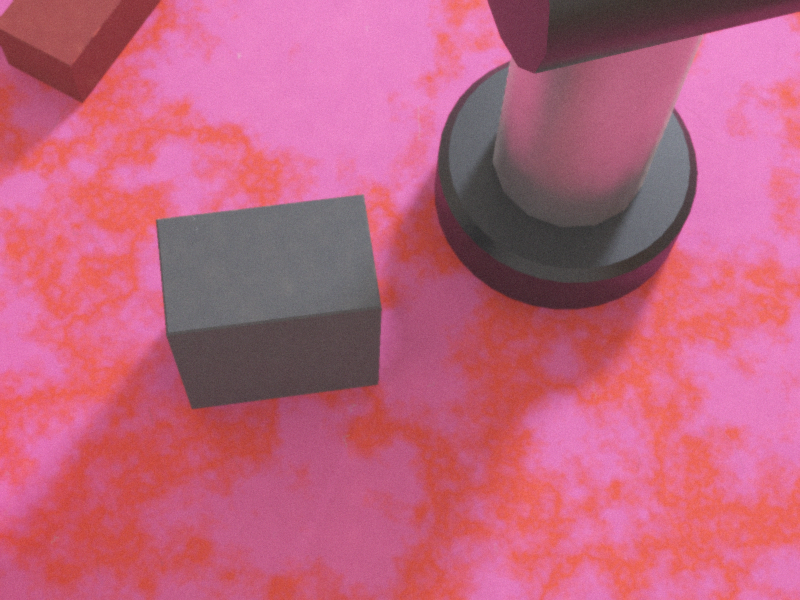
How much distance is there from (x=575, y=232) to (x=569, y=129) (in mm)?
71

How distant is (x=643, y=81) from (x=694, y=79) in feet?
0.56

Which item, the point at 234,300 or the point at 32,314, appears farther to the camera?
the point at 32,314

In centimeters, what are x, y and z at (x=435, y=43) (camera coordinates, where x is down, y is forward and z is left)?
(-11.0, 60.6, -1.5)

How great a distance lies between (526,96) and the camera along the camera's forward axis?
1.555 feet

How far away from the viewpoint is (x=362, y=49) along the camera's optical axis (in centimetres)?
60.4

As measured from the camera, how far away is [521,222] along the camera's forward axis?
0.54 metres

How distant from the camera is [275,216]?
0.48 metres

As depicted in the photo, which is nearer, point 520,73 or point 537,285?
point 520,73

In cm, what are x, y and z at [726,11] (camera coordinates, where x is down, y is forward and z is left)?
(-8.1, 39.5, -9.1)

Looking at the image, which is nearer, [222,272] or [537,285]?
[222,272]

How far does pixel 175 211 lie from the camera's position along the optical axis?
572 mm

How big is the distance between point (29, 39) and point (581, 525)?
0.29 meters

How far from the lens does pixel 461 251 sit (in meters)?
0.56

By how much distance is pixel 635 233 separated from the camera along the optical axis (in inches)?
21.09

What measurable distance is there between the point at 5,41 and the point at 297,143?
0.12 meters

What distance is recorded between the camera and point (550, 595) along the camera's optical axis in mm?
517

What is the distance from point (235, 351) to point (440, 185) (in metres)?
0.11

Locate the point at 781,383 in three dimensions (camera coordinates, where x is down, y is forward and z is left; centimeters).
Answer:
(3.3, 55.2, -14.9)

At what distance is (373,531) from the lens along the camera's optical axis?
1.721ft

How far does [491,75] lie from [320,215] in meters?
0.12
